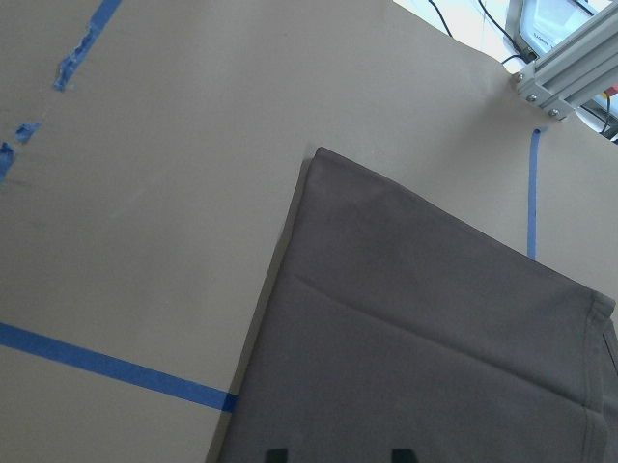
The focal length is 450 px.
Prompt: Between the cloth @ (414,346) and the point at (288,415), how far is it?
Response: roughly 10.8 centimeters

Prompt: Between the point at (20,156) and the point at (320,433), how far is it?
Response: roughly 24.1 centimeters

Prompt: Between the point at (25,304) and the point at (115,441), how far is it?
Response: roughly 8.6 centimeters

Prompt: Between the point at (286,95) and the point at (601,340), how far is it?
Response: roughly 35.9 centimeters

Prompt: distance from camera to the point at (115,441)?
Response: roughly 23.1 centimeters

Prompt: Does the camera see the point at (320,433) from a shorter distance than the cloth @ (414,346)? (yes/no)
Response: yes

